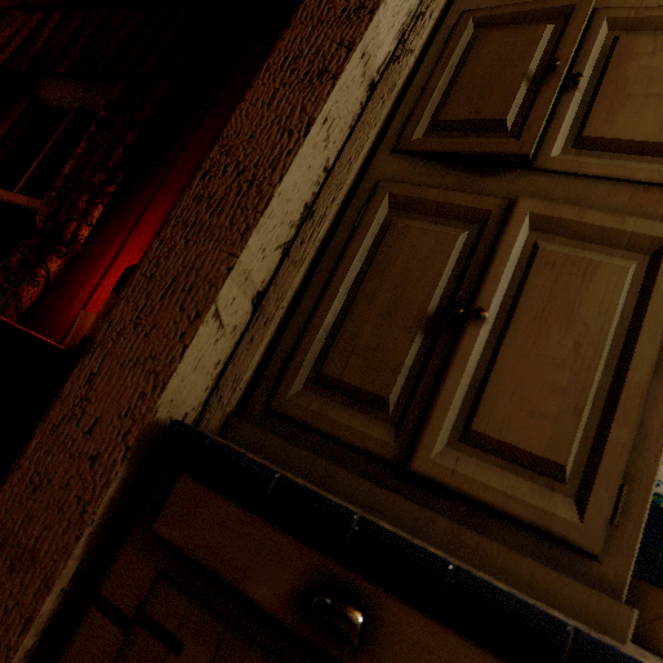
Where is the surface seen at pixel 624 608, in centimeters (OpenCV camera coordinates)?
(40, 38, 57)

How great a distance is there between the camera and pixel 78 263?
1.90 m

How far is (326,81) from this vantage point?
93 centimetres

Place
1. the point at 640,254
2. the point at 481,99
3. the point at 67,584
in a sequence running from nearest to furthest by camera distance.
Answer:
the point at 67,584 → the point at 640,254 → the point at 481,99

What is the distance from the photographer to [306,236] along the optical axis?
0.95 meters

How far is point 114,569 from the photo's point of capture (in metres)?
0.61

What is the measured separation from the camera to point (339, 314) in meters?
0.89

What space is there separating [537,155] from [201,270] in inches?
29.0

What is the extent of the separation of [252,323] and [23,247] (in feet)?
5.15

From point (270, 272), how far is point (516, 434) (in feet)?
1.85

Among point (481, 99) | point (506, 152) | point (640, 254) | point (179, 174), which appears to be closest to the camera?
point (640, 254)

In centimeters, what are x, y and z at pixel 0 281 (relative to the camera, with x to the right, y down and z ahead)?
(-146, -22, 173)

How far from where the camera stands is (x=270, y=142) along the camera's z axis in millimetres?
895

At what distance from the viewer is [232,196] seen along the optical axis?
2.81ft

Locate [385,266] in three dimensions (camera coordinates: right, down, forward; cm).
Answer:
(11, -13, 90)

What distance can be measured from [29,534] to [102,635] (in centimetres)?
21

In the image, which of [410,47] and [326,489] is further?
[410,47]

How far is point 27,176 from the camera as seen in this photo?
7.63 feet

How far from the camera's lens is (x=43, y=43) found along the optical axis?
2390 mm

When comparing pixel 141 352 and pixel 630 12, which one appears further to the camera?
pixel 630 12

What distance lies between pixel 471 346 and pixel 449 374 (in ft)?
0.22

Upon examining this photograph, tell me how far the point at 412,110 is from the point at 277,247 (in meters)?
0.52

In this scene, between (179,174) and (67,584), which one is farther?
(179,174)
